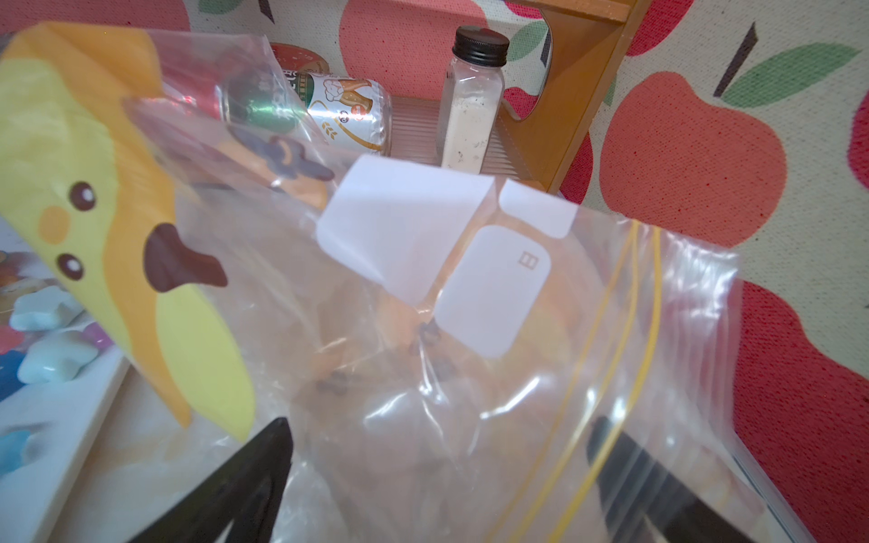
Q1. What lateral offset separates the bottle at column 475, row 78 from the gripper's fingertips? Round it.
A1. 0.03 m to the right or so.

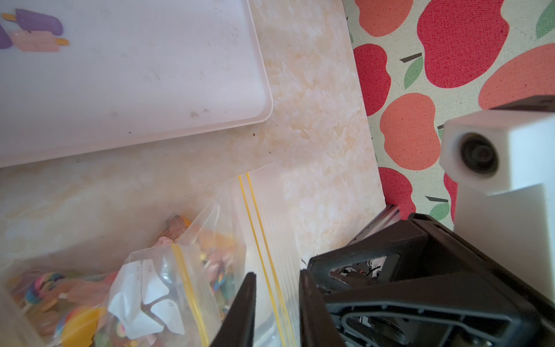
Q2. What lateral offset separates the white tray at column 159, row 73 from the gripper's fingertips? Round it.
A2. 0.14 m to the left or so.

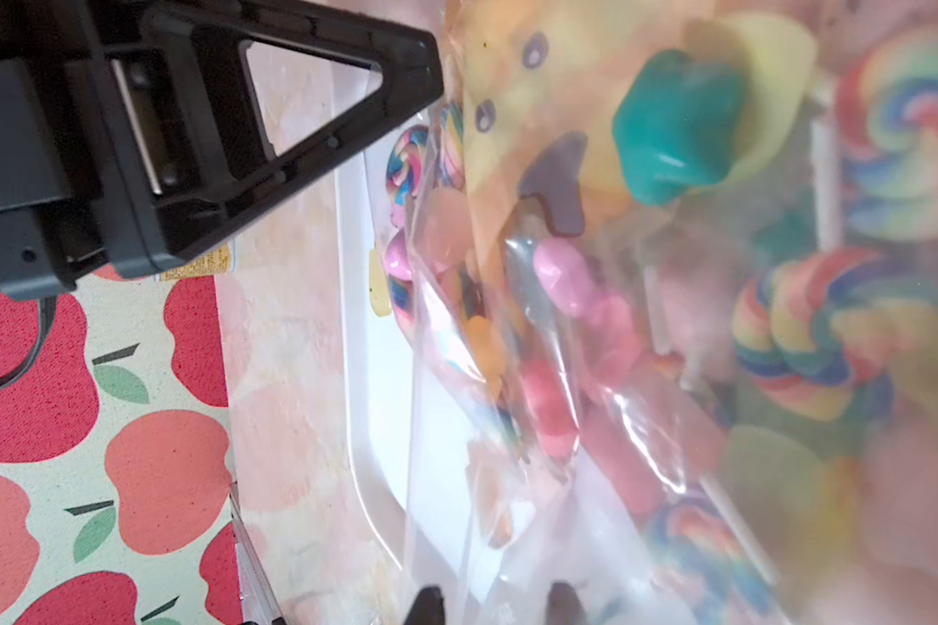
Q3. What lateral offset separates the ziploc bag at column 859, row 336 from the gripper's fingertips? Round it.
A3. 0.06 m to the right or so.

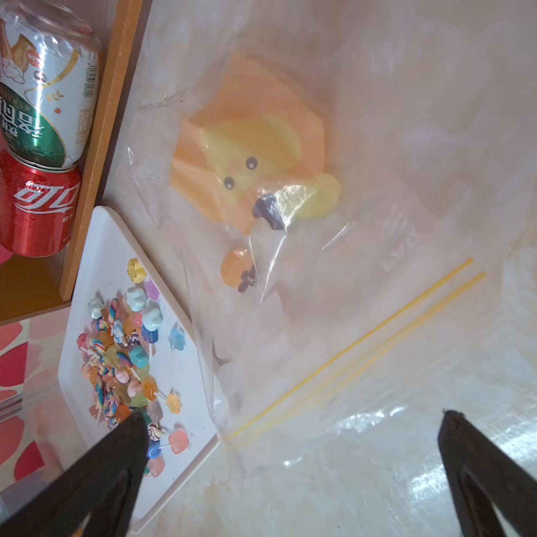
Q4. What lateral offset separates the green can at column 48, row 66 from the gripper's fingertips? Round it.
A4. 0.19 m to the left or so.

